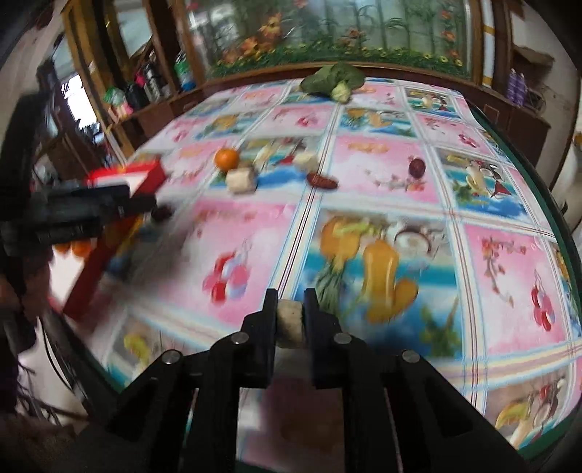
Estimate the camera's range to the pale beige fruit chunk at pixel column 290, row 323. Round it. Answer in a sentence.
Its depth is about 10 centimetres.

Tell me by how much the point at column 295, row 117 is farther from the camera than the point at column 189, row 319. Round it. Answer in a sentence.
Depth difference is 21 centimetres.

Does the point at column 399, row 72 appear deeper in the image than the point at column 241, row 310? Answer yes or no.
Yes

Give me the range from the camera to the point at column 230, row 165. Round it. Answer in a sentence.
It's about 26 centimetres away.

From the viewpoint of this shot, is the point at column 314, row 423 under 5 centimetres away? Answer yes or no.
No

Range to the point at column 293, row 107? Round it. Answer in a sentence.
It's about 41 centimetres away.

